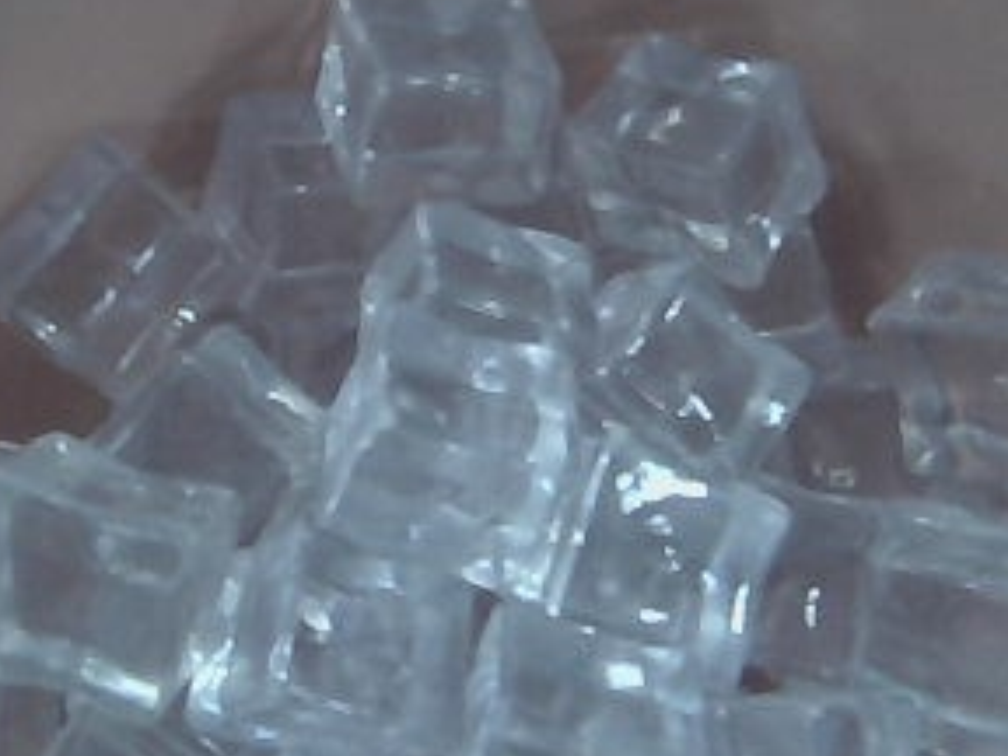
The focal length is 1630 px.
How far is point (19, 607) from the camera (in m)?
0.166
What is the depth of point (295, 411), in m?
0.189
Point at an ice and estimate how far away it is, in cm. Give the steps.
Pixel: (439, 75)
Edge pixels: (316, 94), (558, 94)
Size in the image = 558 − 316 = 242 px
Physical size ≈ 2.9 cm
Depth = focal length × physical size ÷ size in the image = 1630 × 2.9 ÷ 242 = 19.5 cm
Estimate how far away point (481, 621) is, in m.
0.179
